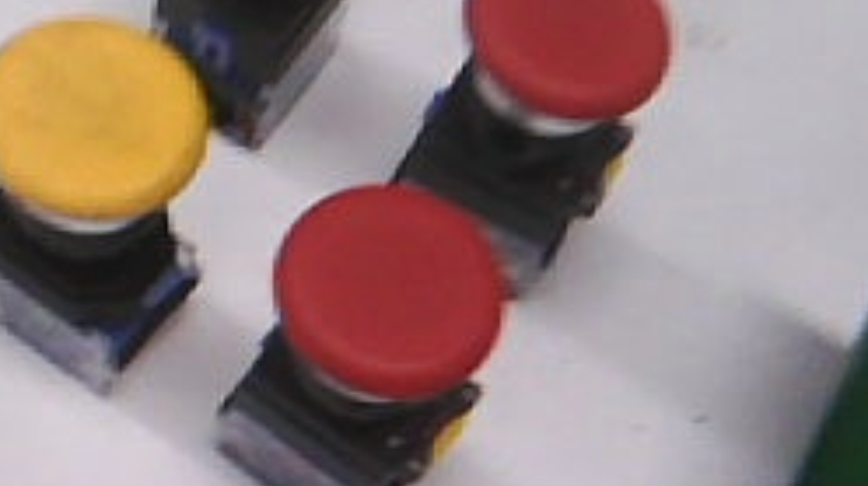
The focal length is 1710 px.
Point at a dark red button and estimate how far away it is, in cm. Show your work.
Pixel: (561, 22)
Endpoints: (467, 29), (666, 29)
Apparent span = 666 - 467 = 199 px
Real span ~ 3.6 cm
Distance from the camera = focal length * real span / apparent span = 1710 * 3.6 / 199 = 30.9 cm
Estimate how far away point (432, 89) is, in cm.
37.9
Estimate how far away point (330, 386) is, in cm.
27.6
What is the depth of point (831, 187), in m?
0.389
